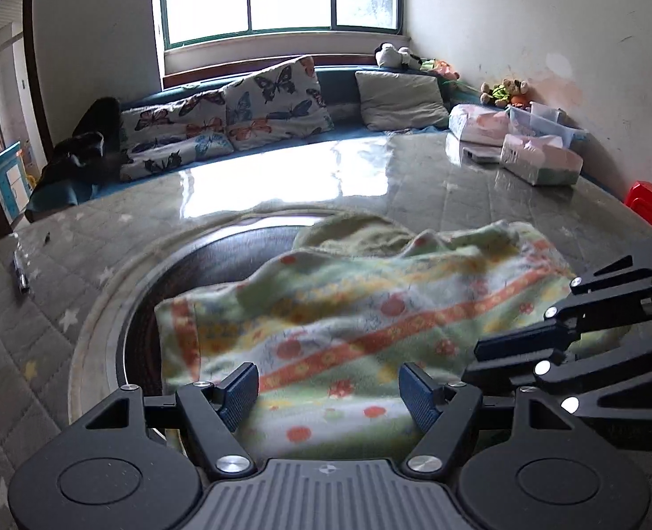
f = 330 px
Q: Which has more distance from the camera: pixel x=581, y=377 or pixel x=240, y=288? Format: JSON
A: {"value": "pixel x=240, y=288"}
Q: Using depth, how far is the dark round inset near x=221, y=262 from the spot near x=481, y=191? Give it in millimeters. A rough figure will do. Format: JSON
A: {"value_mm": 323}
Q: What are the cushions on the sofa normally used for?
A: They are used to make sitting or leaning on the sofa more comfortable.
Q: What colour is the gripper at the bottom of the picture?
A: Black or dark grey
Q: Of the dark round inset near x=221, y=262 and the spot near x=481, y=191, is the latter farther from the camera? Format: JSON
A: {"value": true}
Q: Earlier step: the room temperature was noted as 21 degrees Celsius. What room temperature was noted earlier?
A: The room temperature noted was 21 degrees Celsius.
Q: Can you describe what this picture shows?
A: A black gripper is in front of a patterned cloth on a shiny table, with a sofa, cushions and soft toys by a window behind it.
